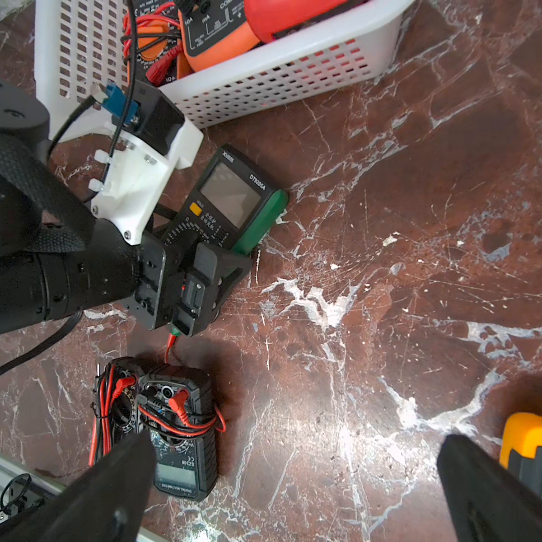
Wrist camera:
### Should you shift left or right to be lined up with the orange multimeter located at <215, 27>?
left

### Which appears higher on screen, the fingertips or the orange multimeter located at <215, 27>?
the orange multimeter located at <215, 27>

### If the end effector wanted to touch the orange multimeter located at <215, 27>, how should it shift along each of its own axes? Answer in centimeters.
6.1 centimeters left, 14.0 centimeters up and 21.8 centimeters forward

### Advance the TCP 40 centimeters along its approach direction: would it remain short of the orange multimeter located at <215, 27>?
no

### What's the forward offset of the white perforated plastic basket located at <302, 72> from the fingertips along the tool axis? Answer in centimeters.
19.9 centimeters

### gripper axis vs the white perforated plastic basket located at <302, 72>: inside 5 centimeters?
no

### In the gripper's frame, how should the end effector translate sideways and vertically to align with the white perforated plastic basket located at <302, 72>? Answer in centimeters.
0.4 centimeters right and 11.1 centimeters up

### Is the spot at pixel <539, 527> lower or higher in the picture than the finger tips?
lower

